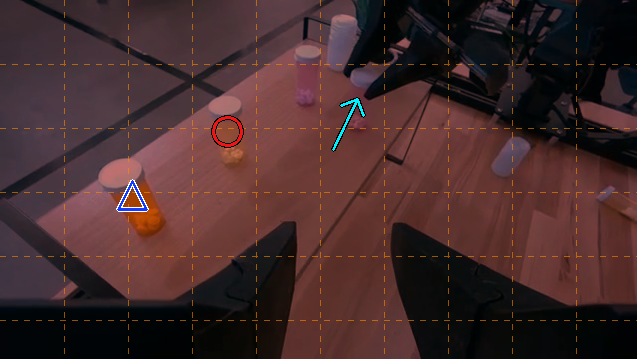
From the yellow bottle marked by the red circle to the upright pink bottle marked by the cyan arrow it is 0.15 m.
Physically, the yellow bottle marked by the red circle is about 0.06 m in length.
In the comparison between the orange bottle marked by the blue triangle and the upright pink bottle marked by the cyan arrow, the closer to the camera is the orange bottle.
